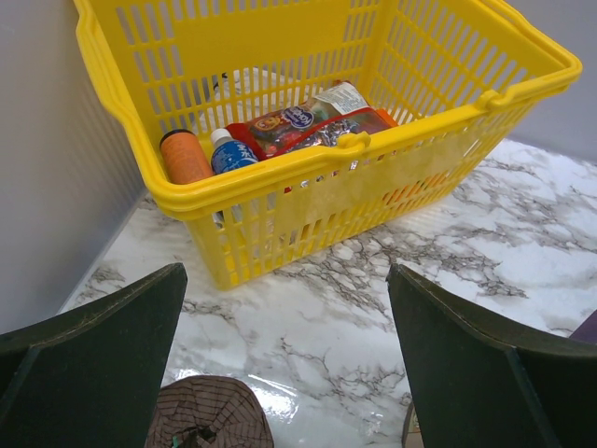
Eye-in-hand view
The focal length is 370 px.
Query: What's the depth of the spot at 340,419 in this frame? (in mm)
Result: 387 mm.
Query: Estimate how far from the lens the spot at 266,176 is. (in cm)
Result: 24.8 cm.
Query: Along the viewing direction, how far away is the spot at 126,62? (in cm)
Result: 42.3 cm.
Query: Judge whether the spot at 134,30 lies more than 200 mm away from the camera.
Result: Yes.
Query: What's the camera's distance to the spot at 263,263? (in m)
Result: 0.425 m.
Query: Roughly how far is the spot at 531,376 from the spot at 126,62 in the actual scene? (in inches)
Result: 19.2 in.
